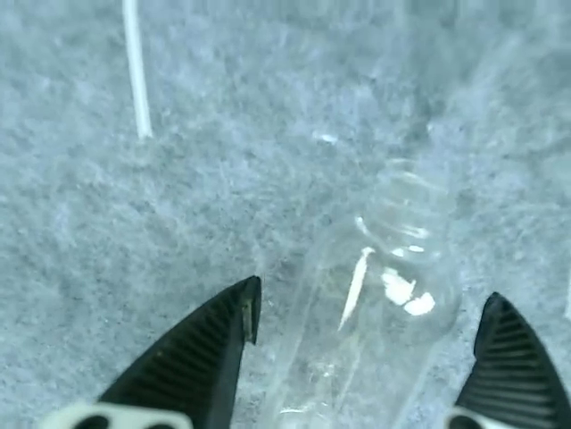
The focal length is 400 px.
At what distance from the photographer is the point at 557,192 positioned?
117mm

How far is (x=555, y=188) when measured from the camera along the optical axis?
117 mm

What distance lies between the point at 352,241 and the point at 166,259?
0.060m

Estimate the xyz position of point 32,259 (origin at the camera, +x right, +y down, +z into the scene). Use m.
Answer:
(-0.086, 0.015, 0.131)

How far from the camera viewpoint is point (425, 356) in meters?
0.144

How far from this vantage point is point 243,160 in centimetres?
11.6

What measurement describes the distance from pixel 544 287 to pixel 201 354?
0.109 metres

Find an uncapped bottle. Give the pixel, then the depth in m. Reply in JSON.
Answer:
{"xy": [393, 268], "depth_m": 0.129}

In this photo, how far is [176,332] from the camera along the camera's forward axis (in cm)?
9.8

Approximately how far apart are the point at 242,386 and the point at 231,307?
0.058m

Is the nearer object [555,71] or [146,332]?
[555,71]

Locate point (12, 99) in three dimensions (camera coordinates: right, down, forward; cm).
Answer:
(-7.8, -3.2, 11.1)

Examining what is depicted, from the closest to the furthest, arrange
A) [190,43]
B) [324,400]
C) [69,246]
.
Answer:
[190,43], [69,246], [324,400]

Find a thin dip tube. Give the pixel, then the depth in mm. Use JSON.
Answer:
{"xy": [134, 72], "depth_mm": 108}

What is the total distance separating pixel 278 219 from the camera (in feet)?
0.405

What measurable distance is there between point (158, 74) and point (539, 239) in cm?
12.1

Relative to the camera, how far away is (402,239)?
0.409 ft

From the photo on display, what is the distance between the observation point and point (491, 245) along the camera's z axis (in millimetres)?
125
